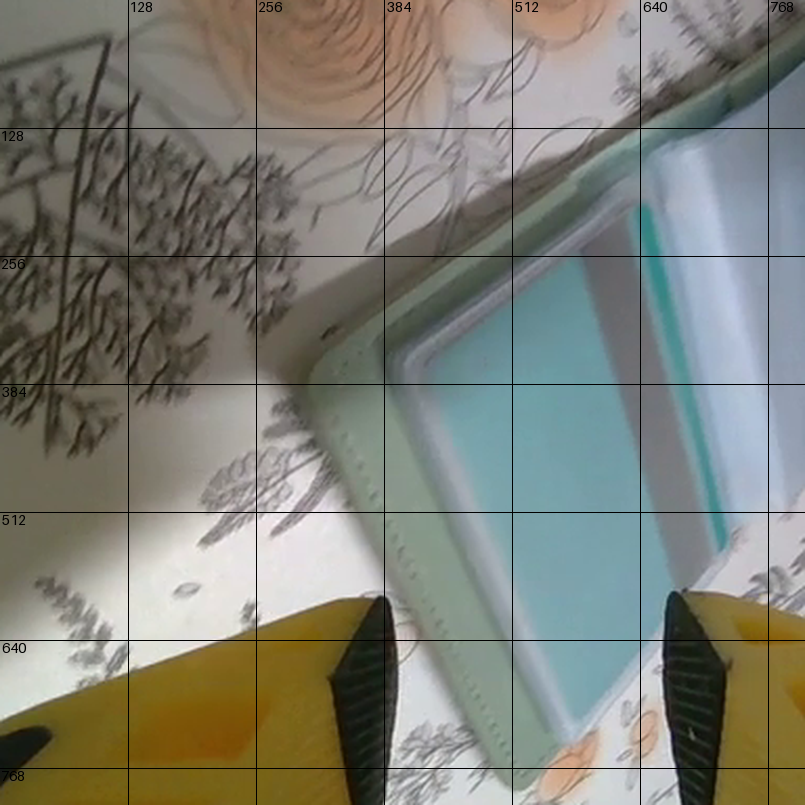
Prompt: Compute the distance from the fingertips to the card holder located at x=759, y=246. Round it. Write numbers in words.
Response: eleven centimetres

